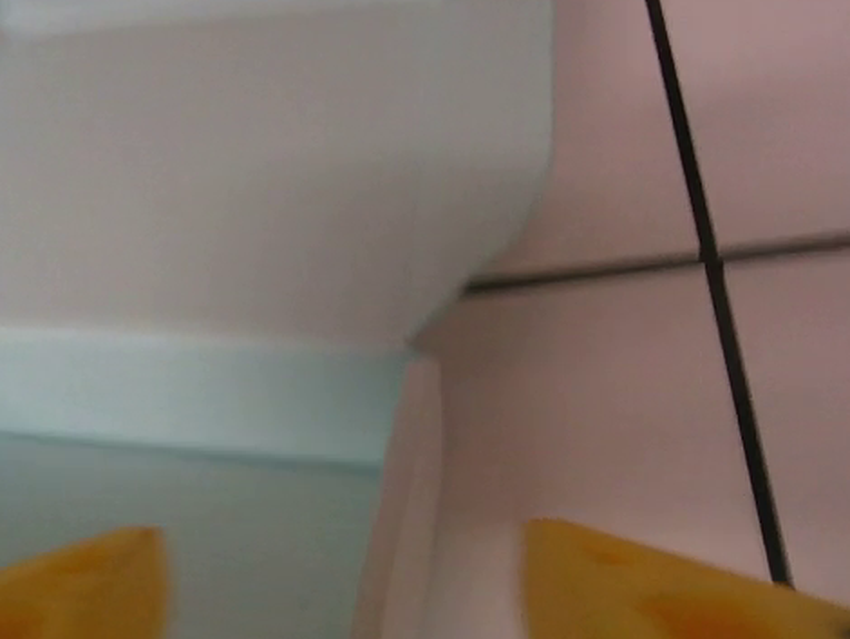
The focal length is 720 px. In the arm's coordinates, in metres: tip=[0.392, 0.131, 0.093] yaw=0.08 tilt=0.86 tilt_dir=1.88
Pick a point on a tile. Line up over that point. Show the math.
Tile: at (785, 24)
Where the gripper would land: (428, 566)
Offset right in the image ≈ 0.099 m
Offset up in the image ≈ 0.126 m
Image right, in the arm's axes = (cos(yaw), sin(yaw)) = (cos(0.08), sin(0.08)) = (0.997, 0.080)
Image up, in the arm's axes = (-sin(yaw), cos(yaw)) = (-0.080, 0.997)
Move = offset right × image right + offset up × image up = 0.099 × (0.997, 0.080) + 0.126 × (-0.080, 0.997) = (0.089, 0.134) m
Target = tip + move = (0.392, 0.131) + (0.089, 0.134) = (0.481, 0.265) m
Length of the move = √(0.089² + 0.134²) = 0.161 m
Lined up already (within 0.02 m)? 0.161 ≥ 0.02, so no
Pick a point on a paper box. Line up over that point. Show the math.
Paper box: at (158, 214)
Where the gripper would land: (428, 566)
Offset right in the image ≈ -0.073 m
Offset up in the image ≈ 0.099 m
Image right, in the arm's axes = (cos(yaw), sin(yaw)) = (cos(0.08), sin(0.08)) = (0.997, 0.080)
Image up, in the arm's axes = (-sin(yaw), cos(yaw)) = (-0.080, 0.997)
Move = offset right × image right + offset up × image up = -0.073 × (0.997, 0.080) + 0.099 × (-0.080, 0.997) = (-0.081, 0.093) m
Target = tip + move = (0.392, 0.131) + (-0.081, 0.093) = (0.311, 0.224) m
Length of the move = √((-0.081)² + 0.093²) = 0.123 m
Lined up already (within 0.02 m)? 0.123 ≥ 0.02, so no
